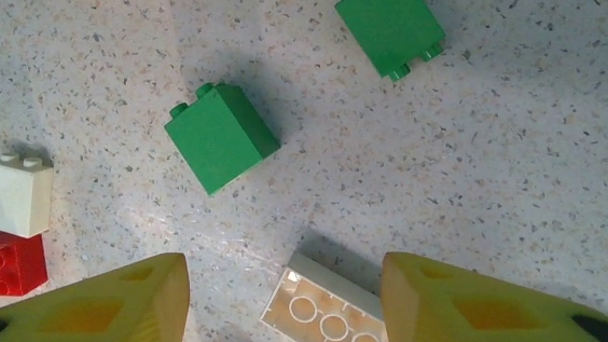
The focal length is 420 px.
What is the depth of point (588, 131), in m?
0.179
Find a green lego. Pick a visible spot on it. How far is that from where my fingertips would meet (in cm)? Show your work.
Where the fingertips would meet: pixel (283, 274), depth ~ 9.3 cm
Green lego: pixel (385, 13), depth ~ 18.0 cm
Ahead = object depth - fingertip depth = 18.0 - 9.3 = 8.7 cm
Right of the fingertips ~ 4.5 cm
Down from the fingertips ~ -7.9 cm
Straight-line distance = sqrt(ahead**2 + right**2 + down**2) = sqrt(8.7**2 + 4.5**2 + (-7.9)**2) = 12.6 cm
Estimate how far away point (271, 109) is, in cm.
21.1
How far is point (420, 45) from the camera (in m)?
0.178
